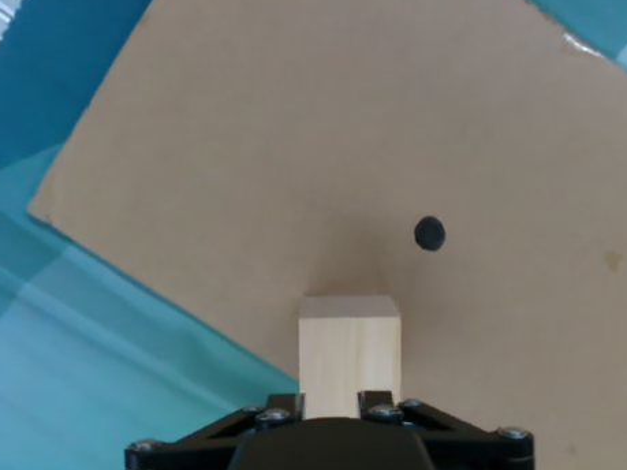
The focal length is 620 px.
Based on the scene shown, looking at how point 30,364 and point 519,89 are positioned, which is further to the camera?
point 30,364

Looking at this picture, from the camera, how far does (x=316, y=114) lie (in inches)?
15.49

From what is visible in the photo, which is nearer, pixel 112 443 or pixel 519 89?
pixel 519 89

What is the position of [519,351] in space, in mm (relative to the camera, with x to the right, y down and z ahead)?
(138, 78, 407)

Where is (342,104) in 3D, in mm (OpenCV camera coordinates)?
(18, -83, 392)

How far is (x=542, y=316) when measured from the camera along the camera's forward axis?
40.4cm

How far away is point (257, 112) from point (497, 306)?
7.92 inches

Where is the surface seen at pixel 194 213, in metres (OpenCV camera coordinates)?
(-0.077, -0.014, 0.401)

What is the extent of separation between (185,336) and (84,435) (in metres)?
0.098

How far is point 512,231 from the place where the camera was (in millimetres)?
399

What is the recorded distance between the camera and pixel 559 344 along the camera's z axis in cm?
40.5

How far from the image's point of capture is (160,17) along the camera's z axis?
15.31 inches

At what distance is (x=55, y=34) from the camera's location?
0.395 meters

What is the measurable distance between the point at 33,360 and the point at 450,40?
34.2 cm

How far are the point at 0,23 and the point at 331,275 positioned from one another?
0.260 m

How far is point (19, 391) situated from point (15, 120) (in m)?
0.178

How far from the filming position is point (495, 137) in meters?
0.393

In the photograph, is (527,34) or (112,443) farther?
(112,443)

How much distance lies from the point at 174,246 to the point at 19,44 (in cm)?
15.8

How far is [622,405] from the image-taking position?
0.410m

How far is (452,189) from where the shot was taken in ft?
1.301
